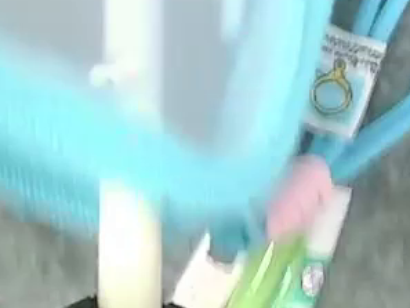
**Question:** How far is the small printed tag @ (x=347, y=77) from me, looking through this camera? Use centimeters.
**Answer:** It's 20.5 cm away.

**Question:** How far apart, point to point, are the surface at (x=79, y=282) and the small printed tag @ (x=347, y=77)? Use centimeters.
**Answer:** My estimate is 11.0 cm.

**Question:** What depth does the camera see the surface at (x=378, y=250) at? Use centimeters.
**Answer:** It's roughly 21.3 cm from the lens.

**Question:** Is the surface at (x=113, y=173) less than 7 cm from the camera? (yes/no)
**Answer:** no

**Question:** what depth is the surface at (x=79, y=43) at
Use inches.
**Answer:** Approximately 7.5 in.

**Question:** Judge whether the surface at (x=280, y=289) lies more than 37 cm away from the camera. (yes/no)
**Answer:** no

